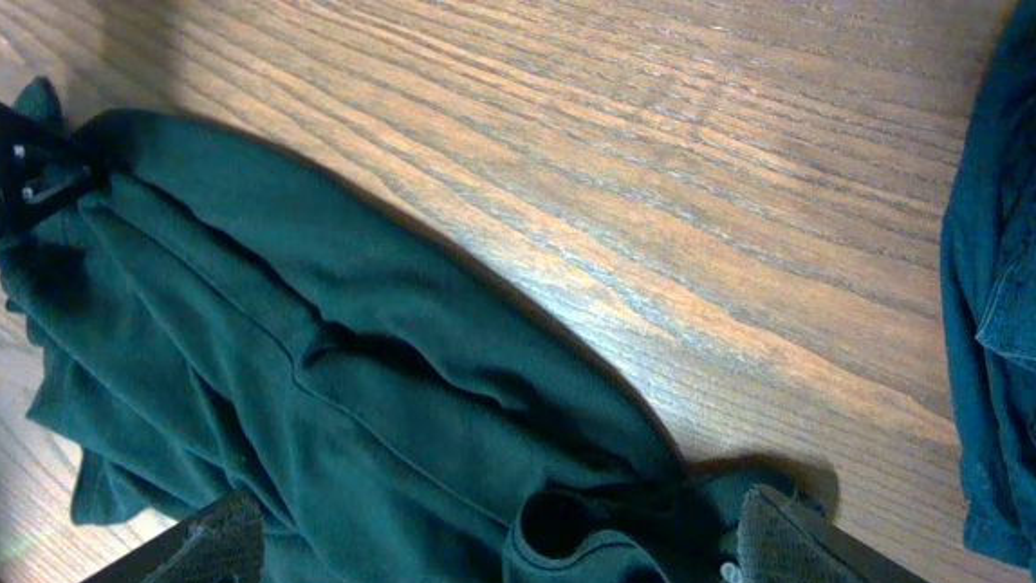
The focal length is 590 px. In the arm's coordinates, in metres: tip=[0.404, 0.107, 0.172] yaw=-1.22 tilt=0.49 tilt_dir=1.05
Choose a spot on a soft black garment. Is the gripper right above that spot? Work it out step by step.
Soft black garment: pixel (1013, 213)
Spot straight below the gripper: (628, 377)
Offset right in the picture ≈ 0.131 m
Offset up in the picture ≈ 0.067 m
Picture right, in the arm's axes = (cos(yaw), sin(yaw)) = (cos(-1.22), sin(-1.22)) = (0.344, -0.939)
Picture up, in the arm's axes = (-sin(yaw), cos(yaw)) = (0.939, 0.344)
Move = offset right × picture right + offset up × picture up = 0.131 × (0.344, -0.939) + 0.067 × (0.939, 0.344) = (0.108, -0.100) m
Target = tip + move = (0.404, 0.107) + (0.108, -0.100) = (0.512, 0.007) m
Length of the move = √(0.108² + (-0.100)²) = 0.147 m
Lined up (within 0.02 m)? 0.147 ≥ 0.02, so no
